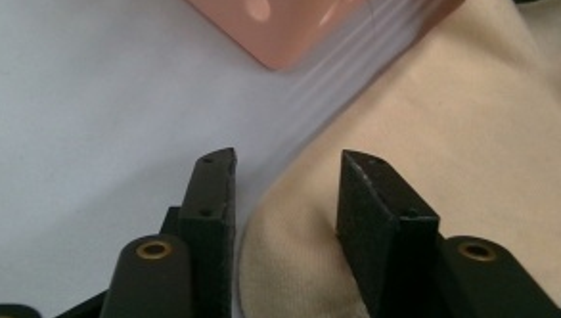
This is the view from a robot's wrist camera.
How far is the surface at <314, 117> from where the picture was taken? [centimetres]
I'd estimate 12.9 cm.
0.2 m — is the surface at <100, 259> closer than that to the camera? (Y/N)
Y
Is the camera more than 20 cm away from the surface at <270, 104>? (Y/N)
N
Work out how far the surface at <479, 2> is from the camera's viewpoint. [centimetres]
15.4 cm or so.
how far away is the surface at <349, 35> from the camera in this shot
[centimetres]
The depth is 14.6 cm.
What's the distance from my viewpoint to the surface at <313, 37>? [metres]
Approximately 0.121 m.
